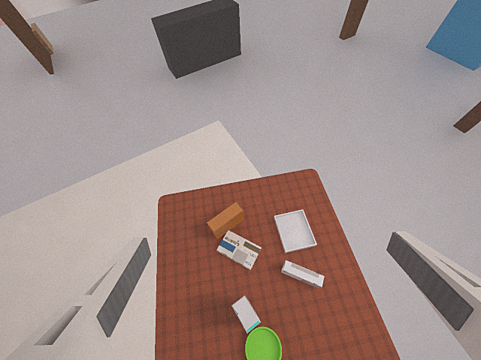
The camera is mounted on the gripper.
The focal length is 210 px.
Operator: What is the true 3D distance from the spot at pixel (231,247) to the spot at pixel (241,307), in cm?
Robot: Approximately 13 cm.
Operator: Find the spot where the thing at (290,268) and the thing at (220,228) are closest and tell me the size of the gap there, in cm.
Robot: Approximately 11 cm.
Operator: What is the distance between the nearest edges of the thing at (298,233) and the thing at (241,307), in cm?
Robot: Approximately 10 cm.
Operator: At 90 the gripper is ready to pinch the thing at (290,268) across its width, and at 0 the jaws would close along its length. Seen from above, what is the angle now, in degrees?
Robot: Approximately 24°.
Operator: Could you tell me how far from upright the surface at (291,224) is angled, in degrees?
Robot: Approximately 90°.
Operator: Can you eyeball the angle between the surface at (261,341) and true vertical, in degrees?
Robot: Approximately 90°.
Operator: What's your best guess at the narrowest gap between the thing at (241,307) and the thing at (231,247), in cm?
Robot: Approximately 4 cm.
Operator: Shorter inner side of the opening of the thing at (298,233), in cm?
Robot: Approximately 5 cm.
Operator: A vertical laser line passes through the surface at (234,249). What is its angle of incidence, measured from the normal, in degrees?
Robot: Approximately 0°.
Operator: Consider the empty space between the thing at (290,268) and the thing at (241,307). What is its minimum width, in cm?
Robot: Approximately 7 cm.
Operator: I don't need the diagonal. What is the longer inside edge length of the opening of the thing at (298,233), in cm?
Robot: Approximately 7 cm.
